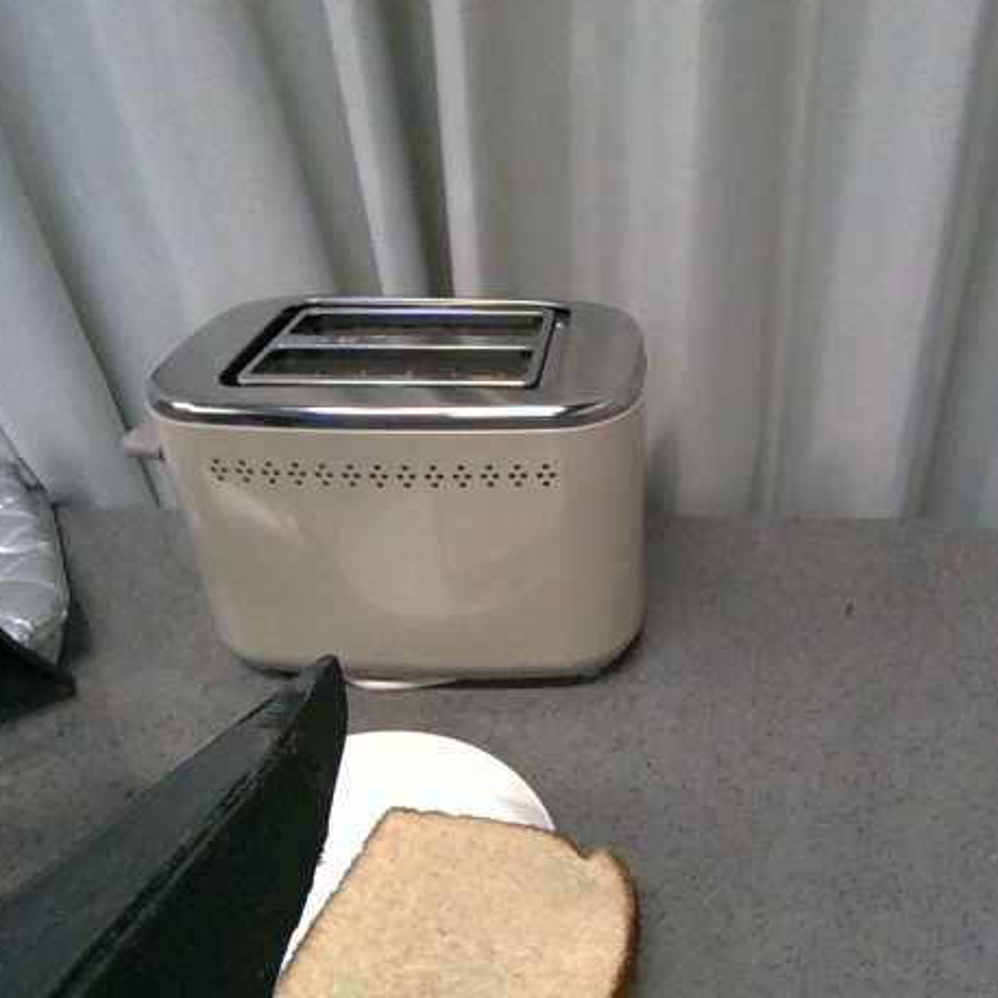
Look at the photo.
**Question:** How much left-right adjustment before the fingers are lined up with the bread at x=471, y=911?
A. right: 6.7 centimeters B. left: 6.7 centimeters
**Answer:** B

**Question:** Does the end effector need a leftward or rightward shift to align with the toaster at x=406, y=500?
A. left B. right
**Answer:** A

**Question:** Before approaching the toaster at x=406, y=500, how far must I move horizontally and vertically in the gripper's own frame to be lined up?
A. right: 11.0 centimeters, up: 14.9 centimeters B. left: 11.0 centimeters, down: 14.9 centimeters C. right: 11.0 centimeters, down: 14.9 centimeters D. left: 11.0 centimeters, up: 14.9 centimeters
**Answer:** B

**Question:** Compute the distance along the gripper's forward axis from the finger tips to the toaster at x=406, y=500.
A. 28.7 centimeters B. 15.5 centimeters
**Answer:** A

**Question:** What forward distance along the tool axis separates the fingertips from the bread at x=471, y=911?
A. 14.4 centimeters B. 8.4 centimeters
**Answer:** A

